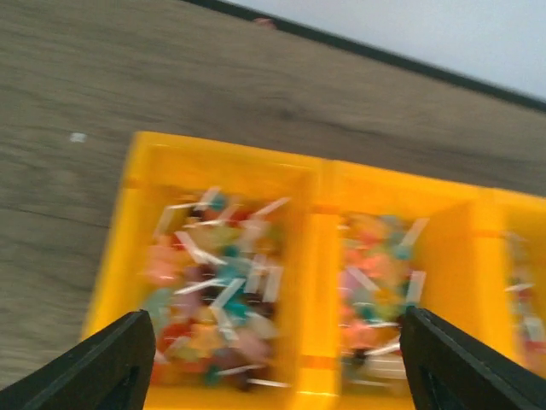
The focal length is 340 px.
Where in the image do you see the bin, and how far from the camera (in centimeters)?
(314, 282), 19.5 centimeters

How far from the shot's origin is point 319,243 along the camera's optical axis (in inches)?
7.97

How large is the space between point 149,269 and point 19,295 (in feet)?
0.302

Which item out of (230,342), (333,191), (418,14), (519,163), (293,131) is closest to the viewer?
(333,191)

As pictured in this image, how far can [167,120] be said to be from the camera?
11.31 inches

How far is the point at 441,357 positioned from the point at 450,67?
0.411 m

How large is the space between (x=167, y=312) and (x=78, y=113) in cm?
17.9

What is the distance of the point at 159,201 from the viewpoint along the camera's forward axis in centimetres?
24.4

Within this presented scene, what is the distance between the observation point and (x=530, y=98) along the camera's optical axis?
402 mm

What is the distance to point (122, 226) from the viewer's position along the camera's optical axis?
0.614 ft

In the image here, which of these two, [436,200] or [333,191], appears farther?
[436,200]

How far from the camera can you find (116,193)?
262 mm

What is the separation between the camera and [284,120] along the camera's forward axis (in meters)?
0.310

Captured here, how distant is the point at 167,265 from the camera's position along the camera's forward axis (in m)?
0.239

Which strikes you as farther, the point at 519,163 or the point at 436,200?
the point at 519,163

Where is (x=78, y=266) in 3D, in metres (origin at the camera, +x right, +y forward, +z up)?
(-0.145, 0.242, -0.043)

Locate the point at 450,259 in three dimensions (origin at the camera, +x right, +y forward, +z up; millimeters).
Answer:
(130, 248, -38)

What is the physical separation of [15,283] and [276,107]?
0.248 meters
